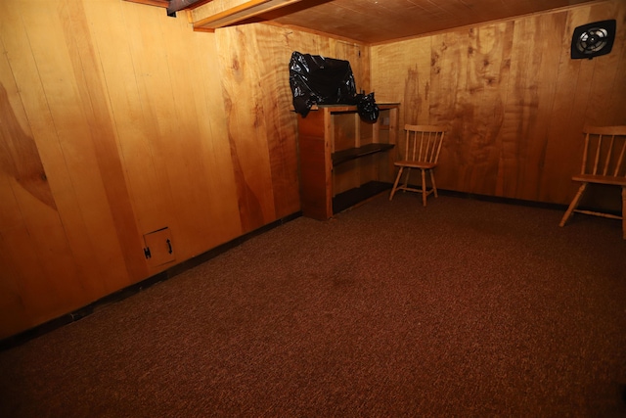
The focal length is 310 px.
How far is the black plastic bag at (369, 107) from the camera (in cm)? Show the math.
Edges: (363, 91), (372, 123)
Real span ≈ 35.3 cm
Span in pixels = √((372 − 363)² + (123 − 91)²) = 33 px
Distance = focal length × real span / span in pixels = 310 × 35.3 / 33 = 331.6 cm
